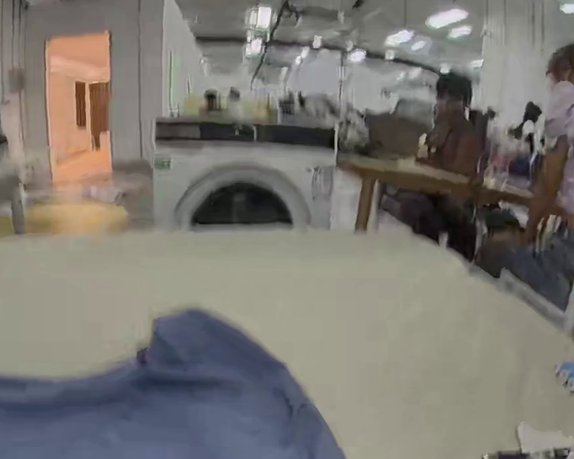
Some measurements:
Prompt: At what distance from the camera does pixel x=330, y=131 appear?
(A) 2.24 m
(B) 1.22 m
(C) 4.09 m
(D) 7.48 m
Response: B

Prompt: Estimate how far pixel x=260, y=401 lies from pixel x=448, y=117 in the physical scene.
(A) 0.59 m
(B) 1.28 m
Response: B

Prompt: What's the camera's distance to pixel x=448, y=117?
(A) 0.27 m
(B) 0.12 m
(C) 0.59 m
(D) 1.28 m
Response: D

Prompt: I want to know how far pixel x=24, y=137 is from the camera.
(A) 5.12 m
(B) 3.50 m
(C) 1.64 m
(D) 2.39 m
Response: A

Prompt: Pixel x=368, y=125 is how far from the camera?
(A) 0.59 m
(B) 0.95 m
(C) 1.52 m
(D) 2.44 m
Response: C

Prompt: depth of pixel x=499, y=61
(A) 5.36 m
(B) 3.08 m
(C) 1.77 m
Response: A

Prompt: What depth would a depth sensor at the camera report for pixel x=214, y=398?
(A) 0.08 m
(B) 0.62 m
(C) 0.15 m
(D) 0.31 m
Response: D

